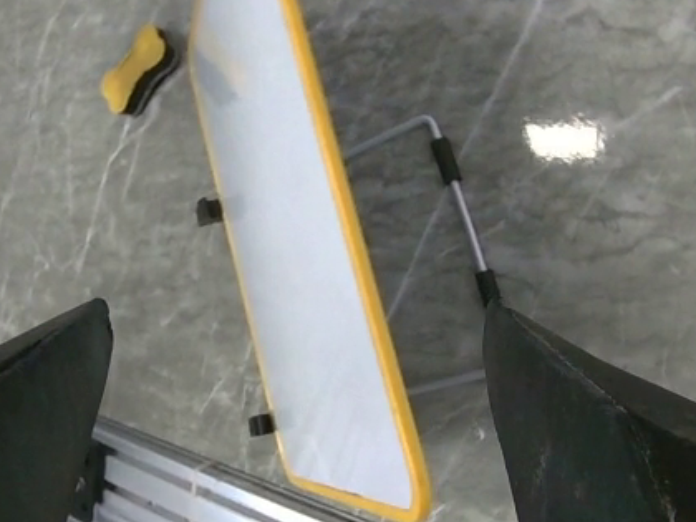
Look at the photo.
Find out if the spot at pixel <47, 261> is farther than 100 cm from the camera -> nope
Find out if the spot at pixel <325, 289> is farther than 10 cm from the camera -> yep
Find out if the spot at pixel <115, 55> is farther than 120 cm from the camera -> nope
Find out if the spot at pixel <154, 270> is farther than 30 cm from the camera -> yep
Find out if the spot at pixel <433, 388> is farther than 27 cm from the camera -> yep
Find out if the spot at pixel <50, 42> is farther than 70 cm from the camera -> nope
